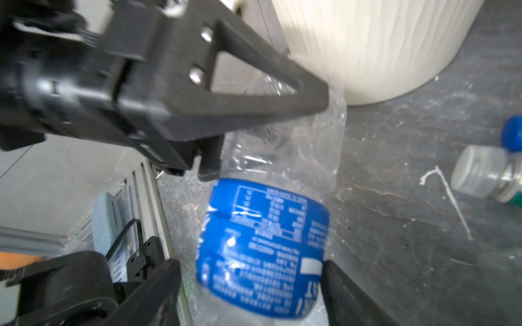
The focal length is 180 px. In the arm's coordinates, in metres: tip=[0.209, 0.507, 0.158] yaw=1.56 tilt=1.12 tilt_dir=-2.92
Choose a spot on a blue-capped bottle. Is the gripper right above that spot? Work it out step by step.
Blue-capped bottle: pixel (267, 219)
Going straight down, the gripper lands at: (247, 267)
Error right in the picture ≈ 0.022 m
Error up in the picture ≈ 0.013 m
Picture right, in the arm's axes = (cos(yaw), sin(yaw)) = (cos(1.56), sin(1.56)) = (0.011, 1.000)
Picture up, in the arm's axes = (-sin(yaw), cos(yaw)) = (-1.000, 0.011)
Move = error right × picture right + error up × picture up = 0.022 × (0.011, 1.000) + 0.013 × (-1.000, 0.011) = (-0.013, 0.022) m
Target = tip + move = (0.209, 0.507) + (-0.013, 0.022) = (0.196, 0.529) m
Distance to move = √((-0.013)² + 0.022²) = 0.026 m
Lined up (within 0.02 m)? 0.026 ≥ 0.02, so no
